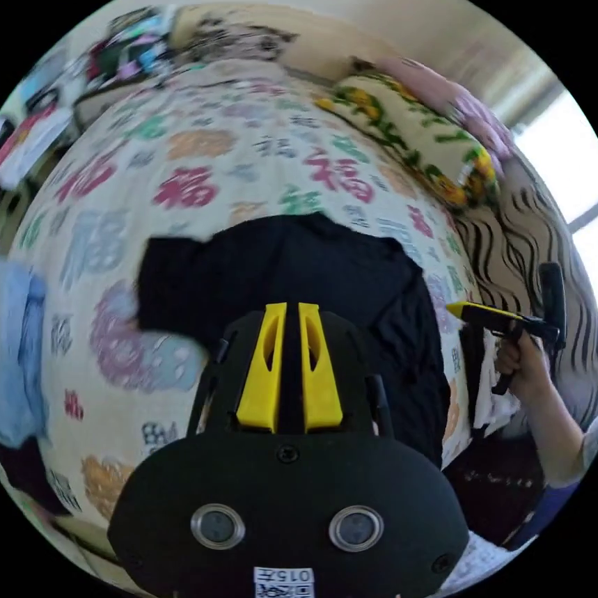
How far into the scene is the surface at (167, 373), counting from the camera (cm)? approximately 19.8 centimeters
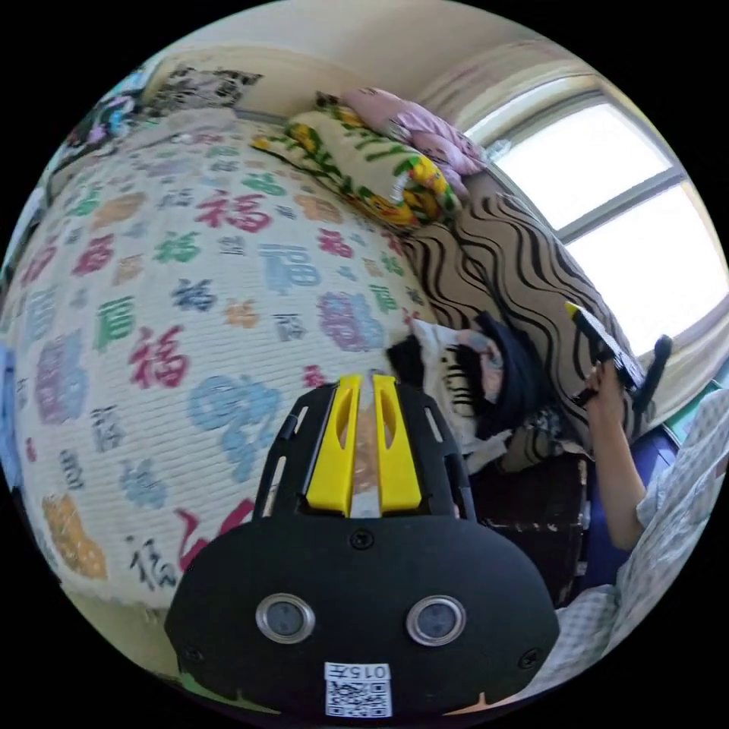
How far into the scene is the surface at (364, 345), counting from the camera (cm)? approximately 48.1 centimeters
